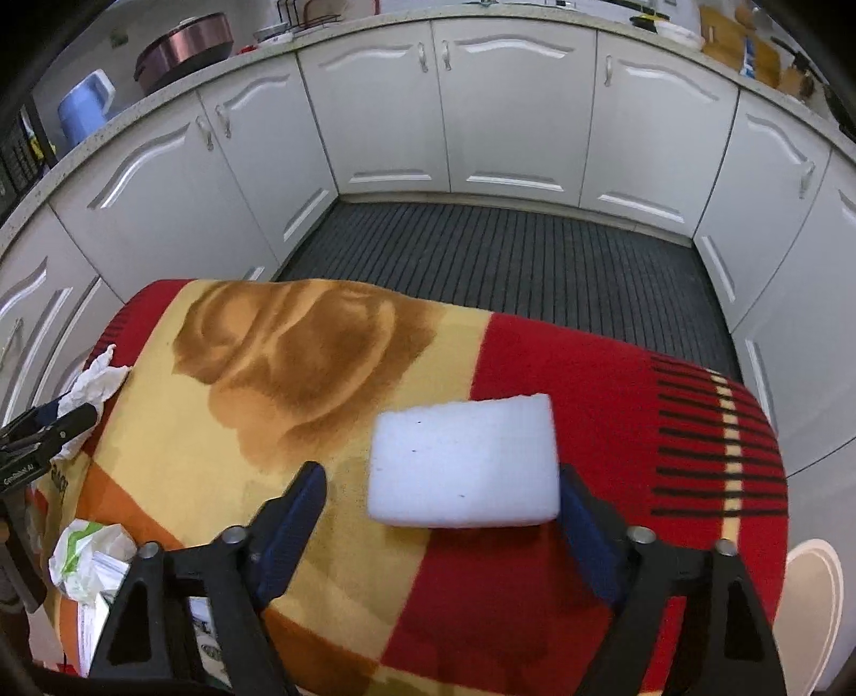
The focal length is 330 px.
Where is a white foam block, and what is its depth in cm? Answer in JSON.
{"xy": [471, 462], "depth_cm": 9.4}
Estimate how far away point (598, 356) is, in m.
0.140
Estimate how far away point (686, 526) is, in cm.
9.5
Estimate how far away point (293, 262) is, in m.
1.011
